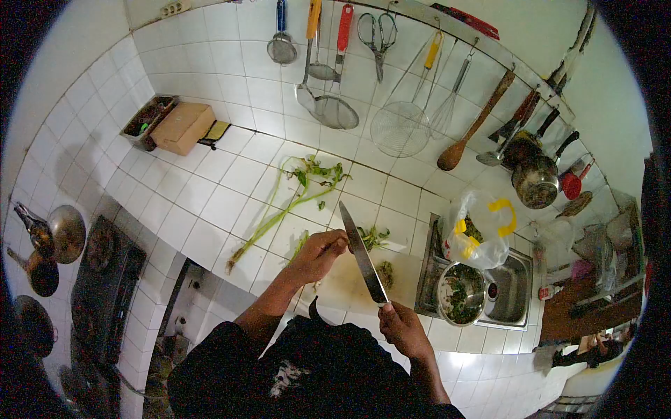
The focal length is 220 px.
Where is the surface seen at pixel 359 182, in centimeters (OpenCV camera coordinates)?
(11.7, -9.5, 82.9)

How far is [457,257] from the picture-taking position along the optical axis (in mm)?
544

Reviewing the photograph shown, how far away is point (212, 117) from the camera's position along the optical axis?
33.59 inches

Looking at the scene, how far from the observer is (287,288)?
0.38m

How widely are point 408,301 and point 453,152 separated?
1.678ft

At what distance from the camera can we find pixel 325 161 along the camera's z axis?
0.85 meters

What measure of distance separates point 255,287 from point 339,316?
283mm

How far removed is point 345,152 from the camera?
2.806 feet

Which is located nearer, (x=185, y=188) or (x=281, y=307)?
(x=281, y=307)

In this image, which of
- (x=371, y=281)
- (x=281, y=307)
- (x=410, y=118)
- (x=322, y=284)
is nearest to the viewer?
(x=371, y=281)

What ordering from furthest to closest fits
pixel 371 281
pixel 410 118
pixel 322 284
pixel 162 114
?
pixel 162 114
pixel 322 284
pixel 410 118
pixel 371 281

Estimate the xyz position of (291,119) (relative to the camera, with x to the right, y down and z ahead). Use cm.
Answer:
(-14.8, -33.8, 78.6)

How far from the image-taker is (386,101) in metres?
0.56

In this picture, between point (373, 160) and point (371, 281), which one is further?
point (373, 160)

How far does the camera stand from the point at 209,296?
127.1cm

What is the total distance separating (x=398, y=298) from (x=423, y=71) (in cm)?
68.2

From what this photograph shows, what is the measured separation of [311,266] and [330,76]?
50.1 centimetres

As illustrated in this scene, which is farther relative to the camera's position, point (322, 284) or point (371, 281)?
point (322, 284)

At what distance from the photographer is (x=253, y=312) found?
0.38 meters

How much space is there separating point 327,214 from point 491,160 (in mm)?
600

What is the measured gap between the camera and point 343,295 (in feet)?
2.13

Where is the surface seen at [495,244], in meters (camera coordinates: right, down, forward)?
(0.549, 0.126, 0.553)

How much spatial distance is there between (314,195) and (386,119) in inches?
14.49
